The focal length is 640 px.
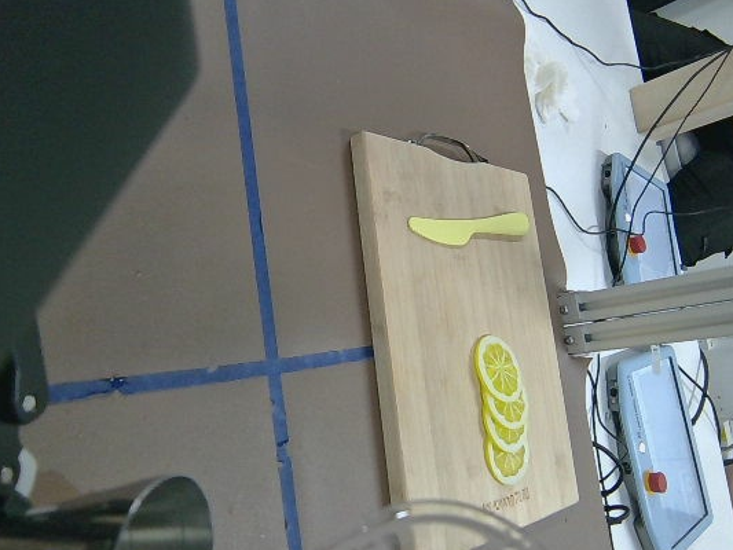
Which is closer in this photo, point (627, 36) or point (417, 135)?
point (417, 135)

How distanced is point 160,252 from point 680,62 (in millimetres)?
1410

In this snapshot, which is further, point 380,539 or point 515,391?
point 515,391

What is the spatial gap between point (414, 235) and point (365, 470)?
7.34 inches

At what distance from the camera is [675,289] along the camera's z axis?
58.9cm

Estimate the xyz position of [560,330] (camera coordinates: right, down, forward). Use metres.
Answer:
(0.201, 0.058, 0.658)

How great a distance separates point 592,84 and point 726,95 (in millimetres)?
247

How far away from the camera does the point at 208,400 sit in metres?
0.38

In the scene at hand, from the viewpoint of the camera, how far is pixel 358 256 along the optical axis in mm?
487

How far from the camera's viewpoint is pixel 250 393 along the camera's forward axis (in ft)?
1.30

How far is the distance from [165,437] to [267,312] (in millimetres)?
103

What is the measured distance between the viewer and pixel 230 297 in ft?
1.31

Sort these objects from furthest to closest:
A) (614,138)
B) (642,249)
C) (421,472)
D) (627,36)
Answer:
(627,36) → (614,138) → (642,249) → (421,472)

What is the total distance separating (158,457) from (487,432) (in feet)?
0.90

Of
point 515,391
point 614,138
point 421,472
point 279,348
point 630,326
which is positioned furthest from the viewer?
point 614,138

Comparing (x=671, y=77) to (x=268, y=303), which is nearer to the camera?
(x=268, y=303)

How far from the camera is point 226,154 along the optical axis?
421mm

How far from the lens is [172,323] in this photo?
1.214 ft

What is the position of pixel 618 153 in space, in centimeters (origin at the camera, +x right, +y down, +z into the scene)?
(43.3, -20.9, 109.2)

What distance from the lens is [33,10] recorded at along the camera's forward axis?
5.78 inches

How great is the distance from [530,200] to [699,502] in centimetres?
68.3

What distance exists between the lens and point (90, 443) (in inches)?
12.79

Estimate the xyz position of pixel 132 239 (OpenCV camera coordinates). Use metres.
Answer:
(-0.133, -0.020, 0.363)
